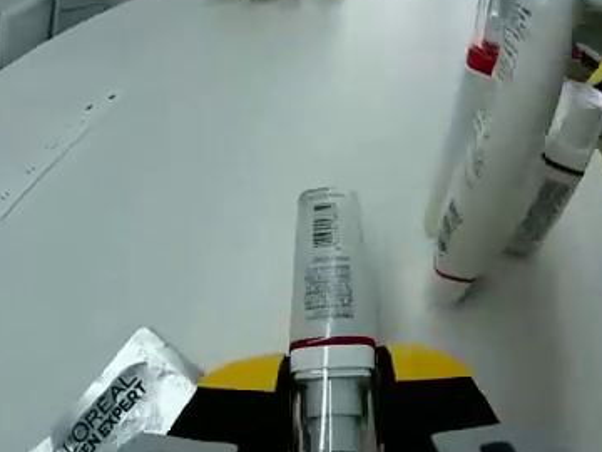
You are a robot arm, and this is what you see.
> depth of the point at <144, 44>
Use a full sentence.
Looking through the camera, the point at <144, 44> is about 542 millimetres away.
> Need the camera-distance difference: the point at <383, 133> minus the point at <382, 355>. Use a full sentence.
Relative to the camera, the point at <383, 133> is deeper than the point at <382, 355> by 211 millimetres.
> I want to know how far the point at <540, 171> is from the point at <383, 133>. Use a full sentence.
From the point at <540, 171> to the point at <383, 133> it is 174 millimetres.
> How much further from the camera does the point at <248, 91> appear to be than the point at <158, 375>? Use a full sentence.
In this image, the point at <248, 91> is behind the point at <158, 375> by roughly 208 millimetres.
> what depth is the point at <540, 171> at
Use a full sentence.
The point at <540, 171> is at a depth of 161 millimetres.
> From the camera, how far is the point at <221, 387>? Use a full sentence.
From the viewpoint of this photo, the point at <221, 387> is 89 millimetres away.
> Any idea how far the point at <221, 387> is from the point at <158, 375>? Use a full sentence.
The vector from the point at <221, 387> to the point at <158, 375> has a length of 105 millimetres.
